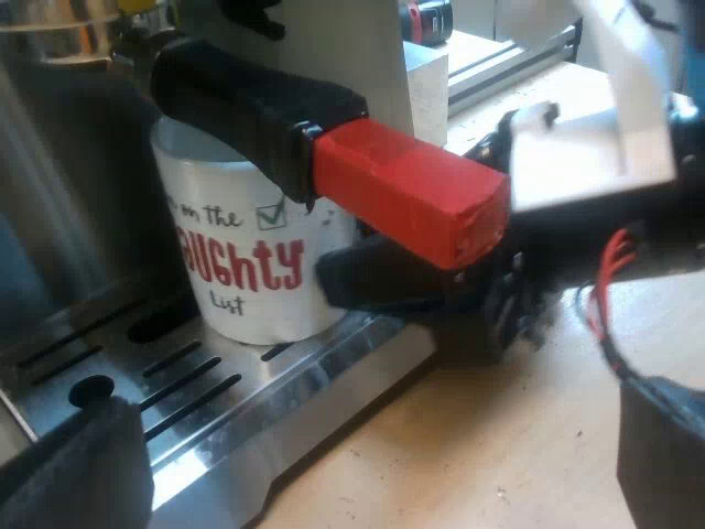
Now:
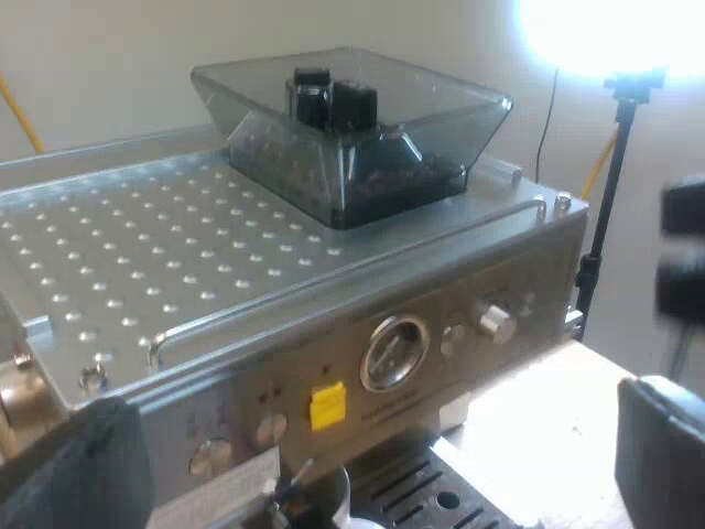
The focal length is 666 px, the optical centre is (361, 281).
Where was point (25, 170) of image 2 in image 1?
out of view
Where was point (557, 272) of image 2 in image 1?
out of view
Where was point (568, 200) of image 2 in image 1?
out of view
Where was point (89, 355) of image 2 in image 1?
out of view
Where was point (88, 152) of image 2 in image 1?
out of view
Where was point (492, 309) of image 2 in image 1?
out of view
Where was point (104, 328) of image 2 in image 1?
out of view
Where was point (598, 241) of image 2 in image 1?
out of view
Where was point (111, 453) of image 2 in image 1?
on the gripper
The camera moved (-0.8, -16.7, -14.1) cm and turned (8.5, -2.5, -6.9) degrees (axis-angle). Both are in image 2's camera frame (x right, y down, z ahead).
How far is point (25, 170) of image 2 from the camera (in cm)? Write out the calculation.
Same point in image 1: out of view, so can't triangulate
Depth by eye ≈ 42.6 cm
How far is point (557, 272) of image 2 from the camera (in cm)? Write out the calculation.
Same point in image 1: out of view, so can't triangulate
Depth by eye ≈ 40.8 cm
